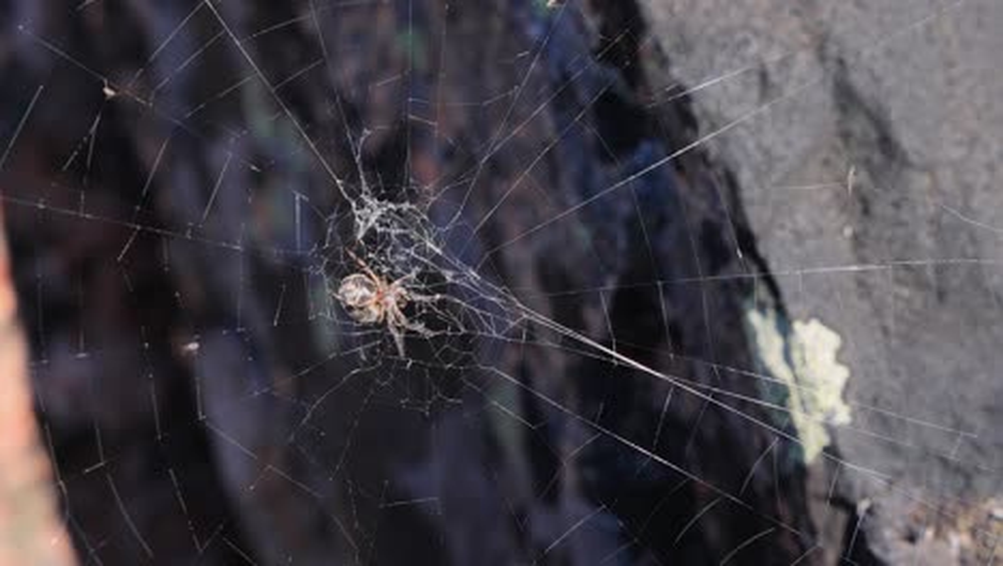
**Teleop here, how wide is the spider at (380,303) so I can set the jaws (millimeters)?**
9 mm

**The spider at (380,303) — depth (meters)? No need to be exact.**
0.23 m

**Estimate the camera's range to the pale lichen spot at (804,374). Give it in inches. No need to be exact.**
8 in

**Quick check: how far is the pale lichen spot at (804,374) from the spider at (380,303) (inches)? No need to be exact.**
3 in

